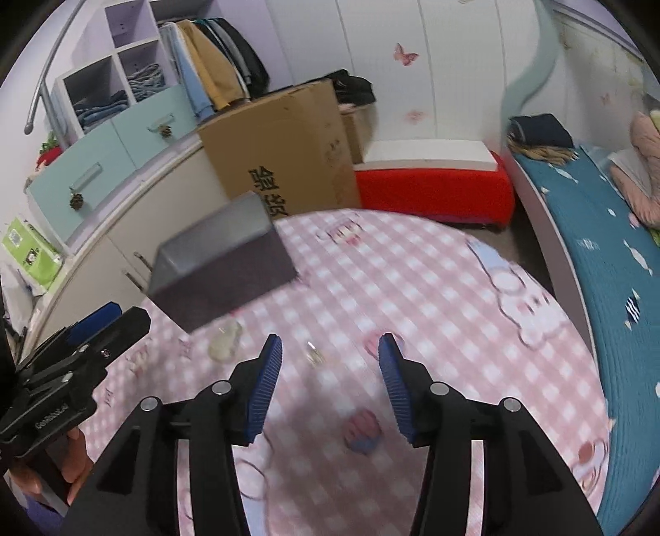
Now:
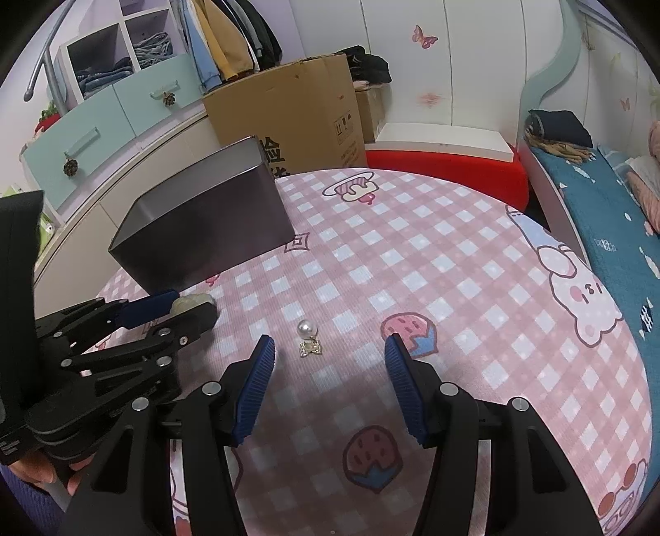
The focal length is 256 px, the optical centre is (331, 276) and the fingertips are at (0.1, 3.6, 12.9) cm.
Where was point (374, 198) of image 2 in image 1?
[359, 240]
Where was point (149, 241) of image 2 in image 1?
[180, 287]
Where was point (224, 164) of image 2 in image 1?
[234, 220]
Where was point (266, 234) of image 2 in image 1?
[274, 274]
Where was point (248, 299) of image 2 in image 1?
[266, 326]
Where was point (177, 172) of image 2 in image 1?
[193, 225]
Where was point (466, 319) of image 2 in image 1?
[426, 333]
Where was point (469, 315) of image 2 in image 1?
[428, 330]
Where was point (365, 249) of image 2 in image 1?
[352, 283]
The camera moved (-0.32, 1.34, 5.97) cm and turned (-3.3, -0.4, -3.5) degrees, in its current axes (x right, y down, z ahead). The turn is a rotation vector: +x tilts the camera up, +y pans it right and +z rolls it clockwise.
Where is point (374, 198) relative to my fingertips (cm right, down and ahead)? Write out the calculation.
Same point in image 1: (359, 240)
Lens distortion: small
With the camera's turn undone = (359, 240) rotated by (3.3, 0.4, 3.5) degrees = (364, 227)
Parallax in y = 227 - 198 = 29 px
Pixels from centre = 227 - 276 = -49 px
Depth = (focal length * move down - pixels from centre * move ahead) / parallax = (256 * 1.34 - (-49) * 5.97) / 29 = (343.04 - (-292.53)) / 29 = 635.57 / 29 = 21.9 cm
Right of the camera ~ 3.8 cm
Down from the camera ~ -6.9 cm
Offset = (right, down, depth) - fingertips = (3.8, -6.9, 21.9) - (0.1, 3.6, 12.9) = (3.7, -10.5, 9.0) cm
Is that point where the fingertips would close? no
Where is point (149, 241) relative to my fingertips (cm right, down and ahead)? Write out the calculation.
Same point in image 1: (180, 287)
Lens distortion: too large to triangulate
Estimated depth ~ 15.0 cm
Right of the camera ~ -13.2 cm
Down from the camera ~ -2.5 cm
Offset = (right, down, depth) - fingertips = (-13.2, -2.5, 15.0) - (0.1, 3.6, 12.9) = (-13.3, -6.1, 2.1) cm
Is that point where the fingertips would close? no
